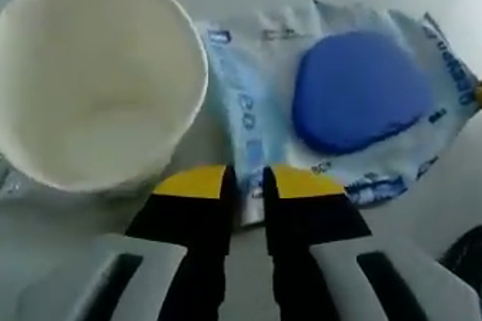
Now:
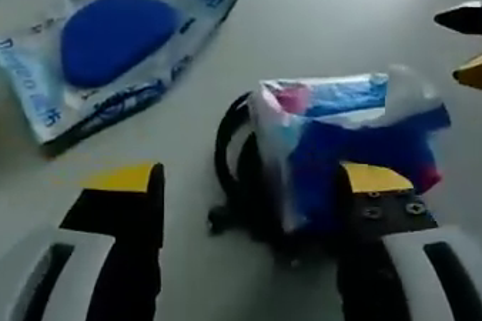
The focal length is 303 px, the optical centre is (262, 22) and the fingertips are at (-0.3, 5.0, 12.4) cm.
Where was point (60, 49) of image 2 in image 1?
[296, 81]
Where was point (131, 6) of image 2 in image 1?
[391, 60]
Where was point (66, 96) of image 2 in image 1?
[289, 157]
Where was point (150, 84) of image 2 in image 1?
[390, 179]
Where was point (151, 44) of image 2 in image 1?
[402, 124]
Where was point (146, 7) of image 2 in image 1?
[405, 70]
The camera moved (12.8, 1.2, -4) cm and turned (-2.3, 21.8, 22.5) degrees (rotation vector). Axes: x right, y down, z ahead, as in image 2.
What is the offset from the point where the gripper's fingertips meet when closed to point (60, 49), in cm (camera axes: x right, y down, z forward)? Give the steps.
In image 1: (296, 81)
Lens distortion: too large to triangulate
Depth ≈ 20.8 cm
Right of the camera ≈ -16.5 cm
Down from the camera ≈ 2.2 cm
Offset = (right, down, depth) − fingertips = (-16.5, 2.2, 20.8) − (-0.3, 5.0, 12.4) = (-16.2, -2.8, 8.4) cm
Between the fingers? no
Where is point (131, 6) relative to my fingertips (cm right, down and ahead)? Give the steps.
In image 1: (391, 60)
Lens distortion: too large to triangulate
Depth ≈ 25.3 cm
Right of the camera ≈ -11.6 cm
Down from the camera ≈ -1.5 cm
Offset = (right, down, depth) − fingertips = (-11.6, -1.5, 25.3) − (-0.3, 5.0, 12.4) = (-11.3, -6.5, 12.9) cm
Between the fingers? no
